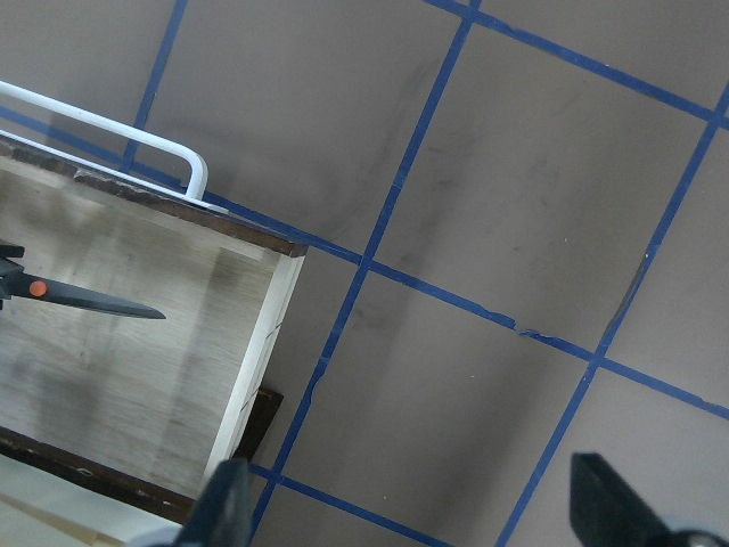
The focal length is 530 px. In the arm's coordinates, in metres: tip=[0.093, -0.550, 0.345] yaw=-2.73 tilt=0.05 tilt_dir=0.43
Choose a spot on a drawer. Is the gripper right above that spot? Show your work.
Drawer: pixel (115, 343)
Where the gripper would land: (400, 300)
Error right in the image ≈ -0.216 m
Error up in the image ≈ -0.014 m
Image right, in the arm's axes = (cos(yaw), sin(yaw)) = (cos(-2.73), sin(-2.73)) = (-0.916, -0.400)
Image up, in the arm's axes = (-sin(yaw), cos(yaw)) = (0.400, -0.916)
Move = error right * image right + error up * image up = -0.216 * (-0.916, -0.400) + (-0.014) * (0.400, -0.916) = (0.192, 0.099) m
New position = tip + move = (0.093, -0.550) + (0.192, 0.099) = (0.285, -0.451) m
Length of the move = sqrt(0.192^2 + 0.099^2) = 0.216 m
Lined up (within 0.02 m)? 0.216 >= 0.02, so no
